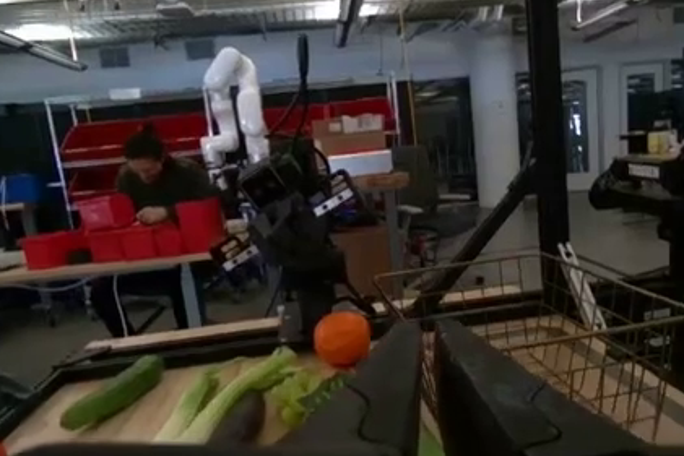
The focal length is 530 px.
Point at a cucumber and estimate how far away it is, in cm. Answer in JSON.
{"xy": [132, 383], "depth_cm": 64.6}
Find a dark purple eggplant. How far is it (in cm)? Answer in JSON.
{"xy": [238, 430], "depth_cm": 49.6}
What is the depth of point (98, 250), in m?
2.15
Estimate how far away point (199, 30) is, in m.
5.02
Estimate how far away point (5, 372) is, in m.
3.12
